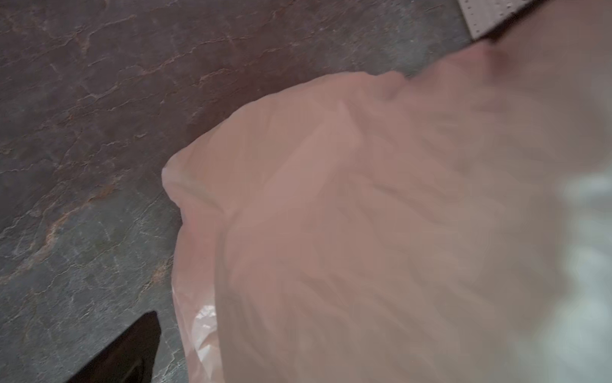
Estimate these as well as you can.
**Let me know the depth of point (119, 27). No need to be exact.**
285 millimetres

**Estimate how far from the lens point (451, 5) is. No need to be exact.**
386 millimetres

**What's the camera depth reading for point (93, 286)? No need to be exact.**
243 millimetres

**I'd like the distance from the camera to point (46, 82). No need to be exact.**
259 millimetres

**Estimate the camera's range to point (166, 27). No need to be exact.**
297 millimetres

**Depth to point (94, 151), please. No need to be exact.**
260 millimetres

